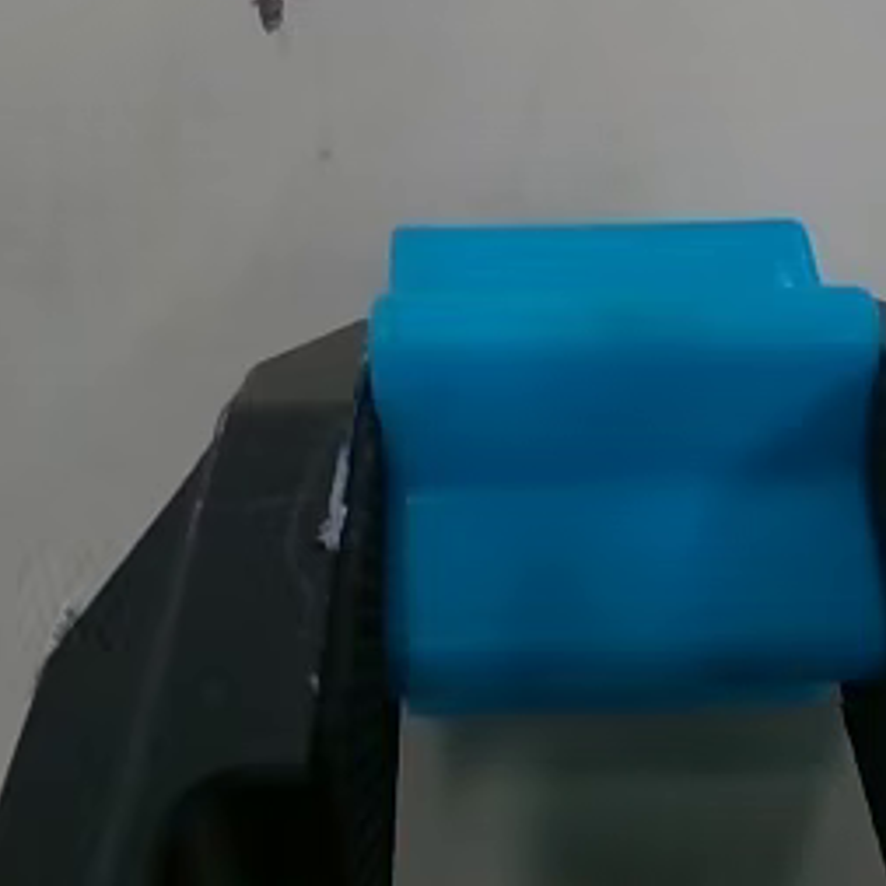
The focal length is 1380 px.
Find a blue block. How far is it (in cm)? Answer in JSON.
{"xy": [628, 457], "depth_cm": 8.0}
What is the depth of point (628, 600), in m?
0.078
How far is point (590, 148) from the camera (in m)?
0.123
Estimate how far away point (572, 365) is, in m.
0.078
